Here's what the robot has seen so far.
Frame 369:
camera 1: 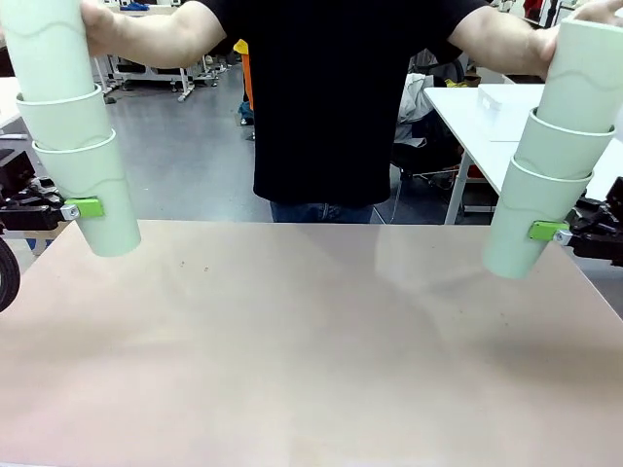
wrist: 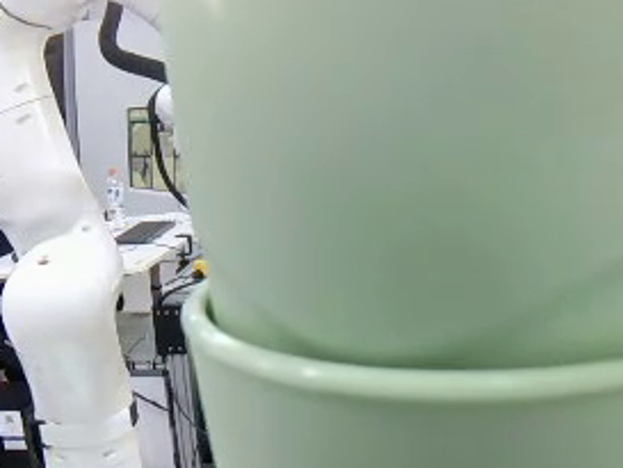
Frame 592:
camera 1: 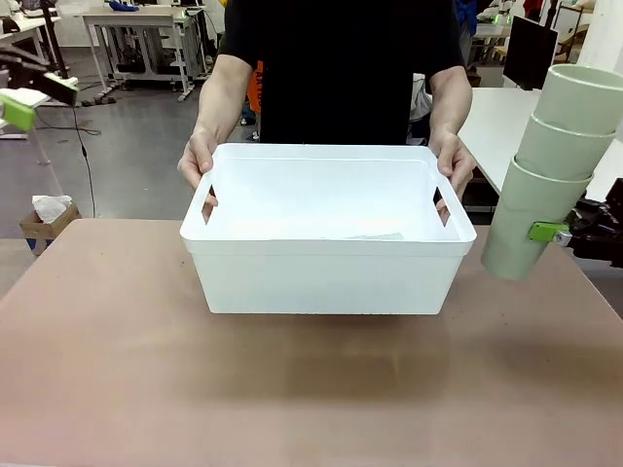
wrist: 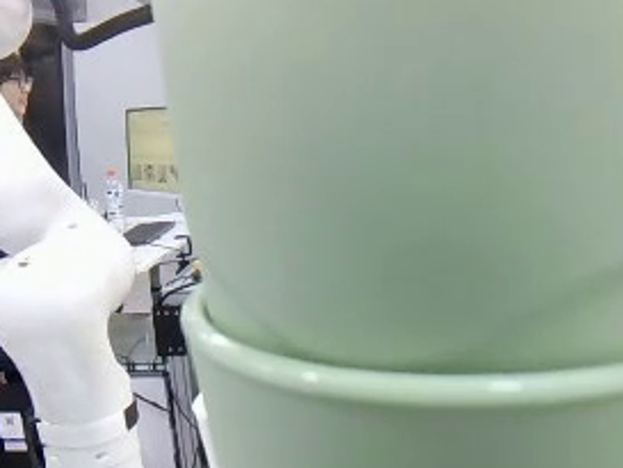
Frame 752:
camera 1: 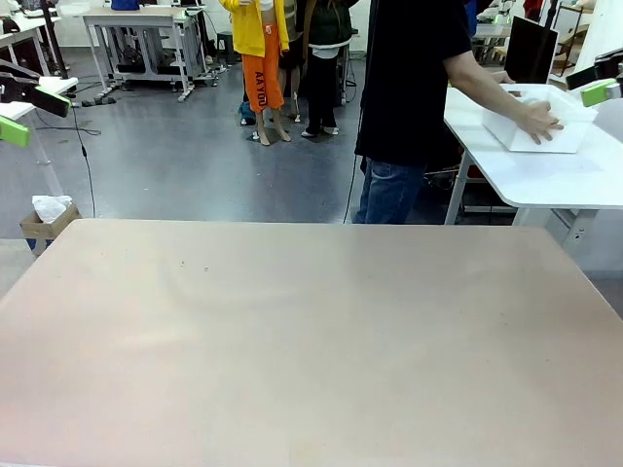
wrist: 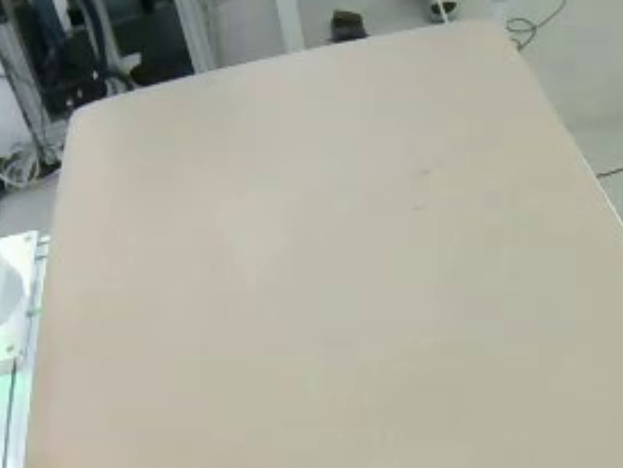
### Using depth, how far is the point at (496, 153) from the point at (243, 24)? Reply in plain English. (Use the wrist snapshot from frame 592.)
The point at (496, 153) and the point at (243, 24) sit about 24 millimeters from each other.

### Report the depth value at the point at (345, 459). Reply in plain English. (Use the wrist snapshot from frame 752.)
From where the picture was taken, the point at (345, 459) is about 639 millimeters away.

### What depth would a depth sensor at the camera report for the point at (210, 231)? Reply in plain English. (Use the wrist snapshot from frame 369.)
From the lens, the point at (210, 231) is about 79 millimeters away.

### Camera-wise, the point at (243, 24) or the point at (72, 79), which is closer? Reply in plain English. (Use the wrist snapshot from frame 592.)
Depth-wise, of the point at (243, 24) and the point at (72, 79), the nearer is the point at (243, 24).

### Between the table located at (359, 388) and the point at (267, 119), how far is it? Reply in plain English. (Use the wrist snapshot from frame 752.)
Going straight from the point at (267, 119) to the table located at (359, 388) covers 440 millimeters.

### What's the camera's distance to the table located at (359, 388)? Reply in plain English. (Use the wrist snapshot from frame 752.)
The table located at (359, 388) sits 690 millimeters from the camera.

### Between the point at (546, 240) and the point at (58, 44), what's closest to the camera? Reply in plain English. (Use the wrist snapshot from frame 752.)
Checking the point at (546, 240) against the point at (58, 44), the one with less depth is the point at (546, 240).

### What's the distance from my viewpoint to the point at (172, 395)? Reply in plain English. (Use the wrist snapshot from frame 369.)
The distance from the camera to the point at (172, 395) is 2501 millimeters.

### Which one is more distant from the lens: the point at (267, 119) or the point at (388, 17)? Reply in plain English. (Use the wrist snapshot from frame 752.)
As for the point at (267, 119) and the point at (388, 17), the farther away is the point at (388, 17).

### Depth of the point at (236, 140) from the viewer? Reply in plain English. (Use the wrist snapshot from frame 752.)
The range from the camera to the point at (236, 140) is 998 millimeters.

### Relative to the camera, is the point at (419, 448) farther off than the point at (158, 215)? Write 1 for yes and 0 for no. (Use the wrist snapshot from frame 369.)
0

